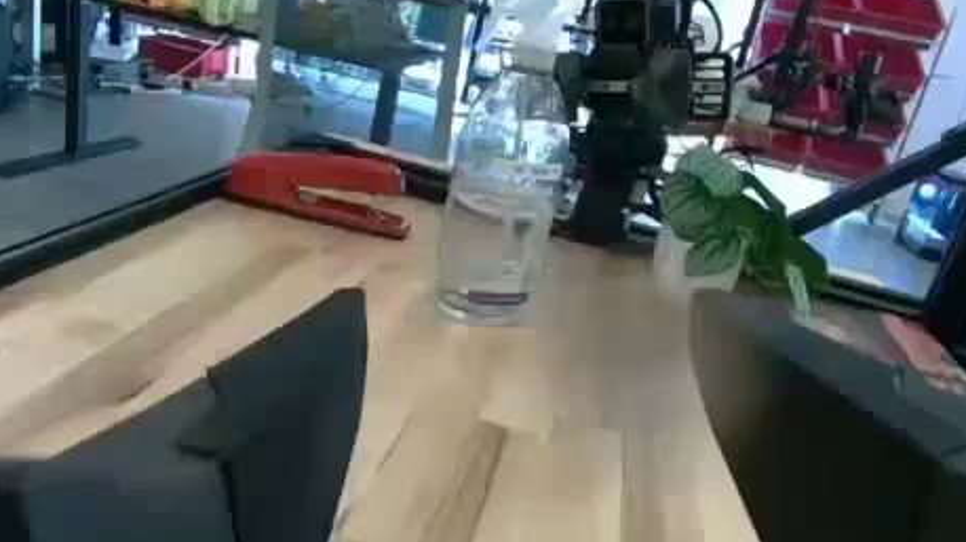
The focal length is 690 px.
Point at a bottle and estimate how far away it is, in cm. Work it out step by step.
Location: (513, 157)
Edge pixels: (474, 321), (536, 52)
Apparent span = √((536 - 474)² + (321 - 52)²) = 276 px
Physical span ≈ 19.0 cm
Distance = focal length × physical span / apparent span = 690 × 19.0 / 276 = 47.5 cm
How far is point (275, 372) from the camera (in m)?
0.07
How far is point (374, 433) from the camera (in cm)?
33.9
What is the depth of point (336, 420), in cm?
9.0
